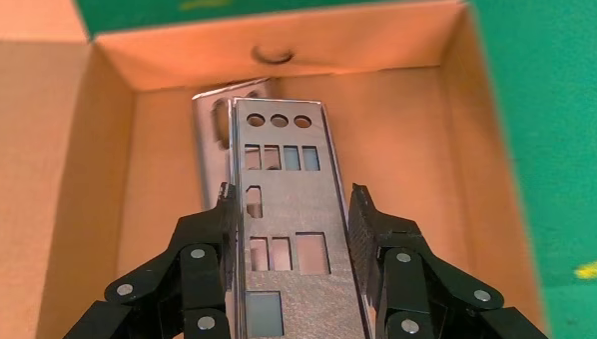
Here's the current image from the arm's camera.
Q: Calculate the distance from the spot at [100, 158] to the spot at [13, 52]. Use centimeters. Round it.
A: 6 centimetres
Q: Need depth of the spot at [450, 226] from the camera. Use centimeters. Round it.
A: 19 centimetres
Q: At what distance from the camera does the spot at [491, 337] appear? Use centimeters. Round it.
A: 10 centimetres
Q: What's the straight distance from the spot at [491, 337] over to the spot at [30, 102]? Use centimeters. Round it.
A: 19 centimetres
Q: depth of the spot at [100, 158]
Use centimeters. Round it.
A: 19 centimetres
